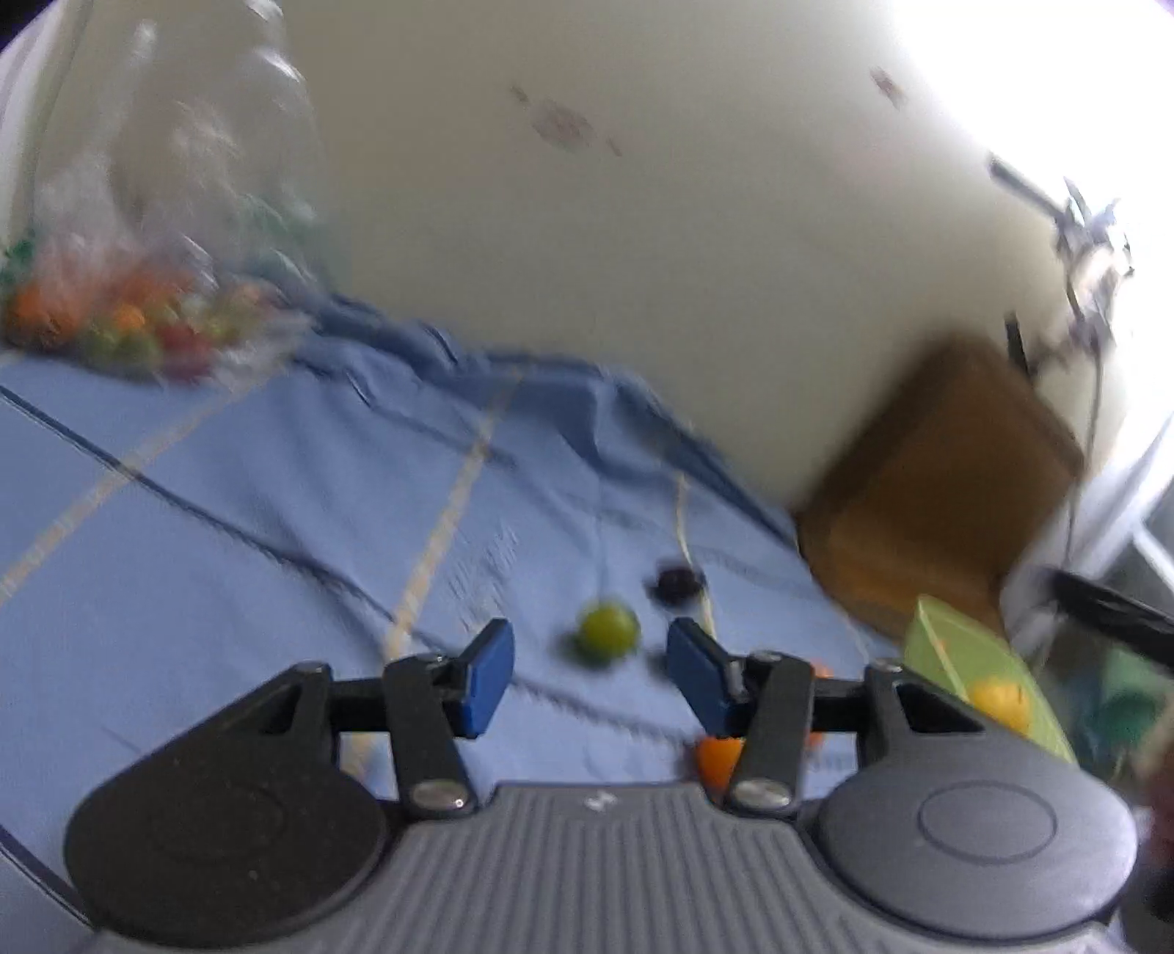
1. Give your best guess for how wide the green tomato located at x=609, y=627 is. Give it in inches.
roughly 1.2 inches
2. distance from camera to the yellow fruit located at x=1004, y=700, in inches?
Maybe 11.8 inches.
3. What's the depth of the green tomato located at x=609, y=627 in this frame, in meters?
I'd estimate 0.242 meters.
